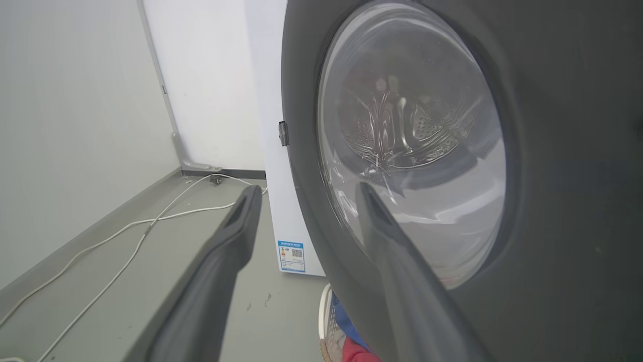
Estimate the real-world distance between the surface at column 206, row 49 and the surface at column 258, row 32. 74.9 cm
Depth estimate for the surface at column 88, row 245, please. 84.9 cm
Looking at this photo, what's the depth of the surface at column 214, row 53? 101.9 cm
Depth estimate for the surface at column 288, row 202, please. 58.4 cm
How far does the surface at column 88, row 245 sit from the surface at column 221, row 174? 59.6 cm
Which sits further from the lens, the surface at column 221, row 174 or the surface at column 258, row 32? the surface at column 221, row 174
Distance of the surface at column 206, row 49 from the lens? 101.6 cm
